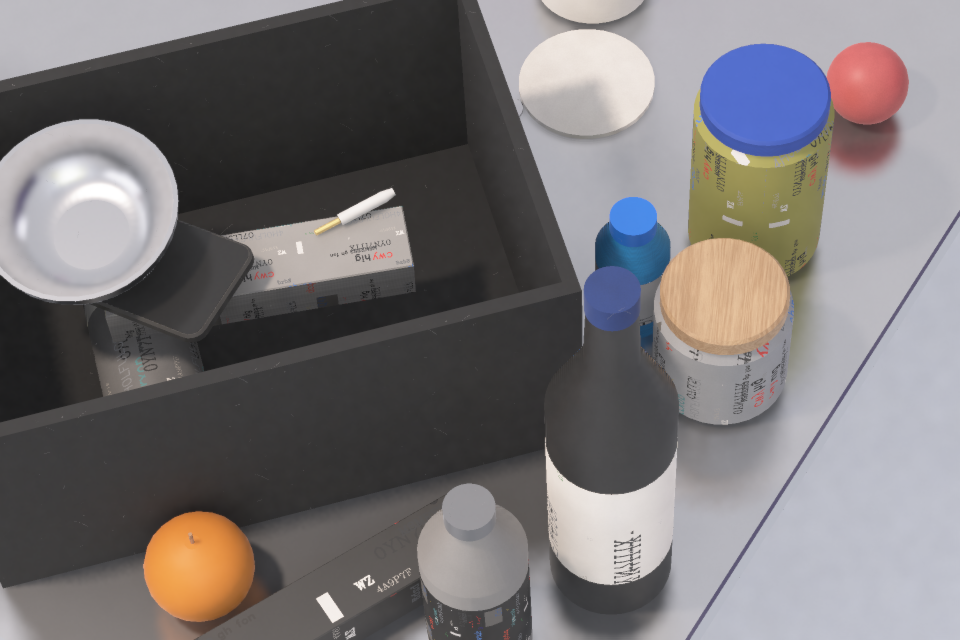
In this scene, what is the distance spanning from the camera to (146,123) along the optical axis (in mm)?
1631

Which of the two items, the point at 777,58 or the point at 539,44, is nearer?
the point at 777,58

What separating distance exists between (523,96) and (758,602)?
2.542 feet

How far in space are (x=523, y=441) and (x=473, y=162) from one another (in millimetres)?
236

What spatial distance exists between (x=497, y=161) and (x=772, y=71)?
0.186 metres

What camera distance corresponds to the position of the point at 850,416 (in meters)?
2.475

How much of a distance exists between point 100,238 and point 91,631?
244 mm

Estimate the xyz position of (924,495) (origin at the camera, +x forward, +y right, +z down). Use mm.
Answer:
(2422, 431, 170)

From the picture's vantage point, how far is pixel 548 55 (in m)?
1.781

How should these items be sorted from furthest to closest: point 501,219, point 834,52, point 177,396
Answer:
point 834,52 > point 501,219 > point 177,396

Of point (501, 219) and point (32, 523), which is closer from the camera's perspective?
point (32, 523)

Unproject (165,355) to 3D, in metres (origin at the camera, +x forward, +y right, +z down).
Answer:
(1.578, -0.199, 0.022)

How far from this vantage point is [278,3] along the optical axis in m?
1.824

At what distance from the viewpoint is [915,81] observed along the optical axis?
176.0cm

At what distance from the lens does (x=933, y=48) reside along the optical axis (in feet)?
5.826

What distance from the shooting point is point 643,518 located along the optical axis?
4.746 feet

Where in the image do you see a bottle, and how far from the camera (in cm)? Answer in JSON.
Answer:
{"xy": [475, 570], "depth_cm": 141.6}

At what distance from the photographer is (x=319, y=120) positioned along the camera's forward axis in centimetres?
167.7

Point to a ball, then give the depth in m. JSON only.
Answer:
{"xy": [867, 83], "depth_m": 1.697}
